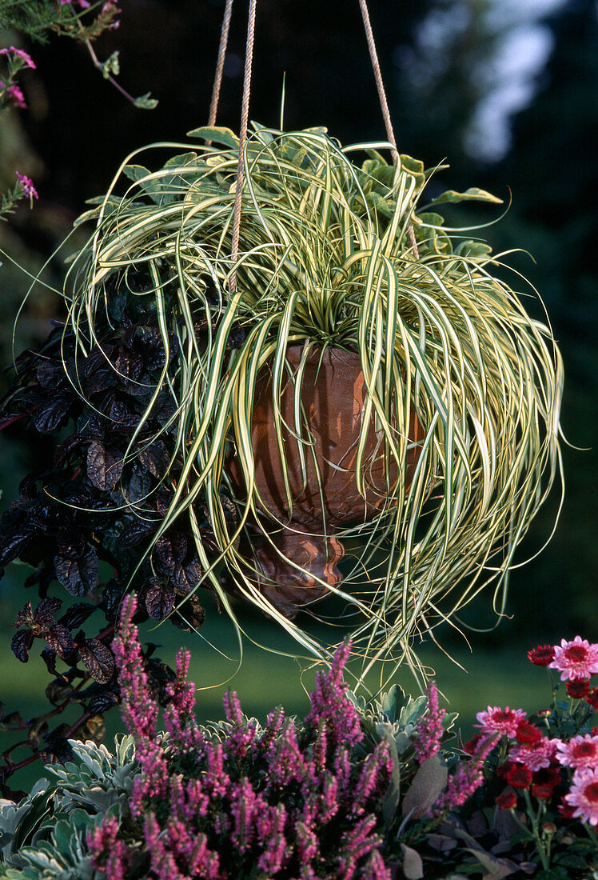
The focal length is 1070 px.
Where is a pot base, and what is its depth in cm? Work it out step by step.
Location: (289, 577)
Edge pixels: (260, 591), (340, 543)
Span in the image = √((340 − 260)² + (591 − 543)²) = 93 px
True span ≈ 8.3 cm
Distance from the camera = focal length × true span / span in the image = 1070 × 8.3 / 93 = 95.5 cm
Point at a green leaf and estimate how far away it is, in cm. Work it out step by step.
Location: (466, 196)
Edge pixels: (430, 202), (501, 199)
Span in the image = √((501 − 430)² + (202 − 199)²) = 71 px
True span ≈ 7.0 cm
Distance from the camera = focal length × true span / span in the image = 1070 × 7.0 / 71 = 105.5 cm
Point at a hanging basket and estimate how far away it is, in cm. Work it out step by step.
Location: (333, 310)
Edge pixels: (175, 148), (474, 592)
Span in the image = √((474 − 175)² + (592 − 148)²) = 535 px
True span ≈ 47.2 cm
Distance from the camera = focal length × true span / span in the image = 1070 × 47.2 / 535 = 94.4 cm
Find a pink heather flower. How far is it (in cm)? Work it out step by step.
Location: (429, 728)
Edge pixels: (422, 763), (434, 683)
Span in the image = √((434 − 422)² + (763 − 683)²) = 81 px
True span ≈ 6.4 cm
Distance from the camera = focal length × true span / span in the image = 1070 × 6.4 / 81 = 84.5 cm
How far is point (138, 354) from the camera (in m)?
0.901
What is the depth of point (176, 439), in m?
0.893
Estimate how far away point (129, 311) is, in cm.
94.2
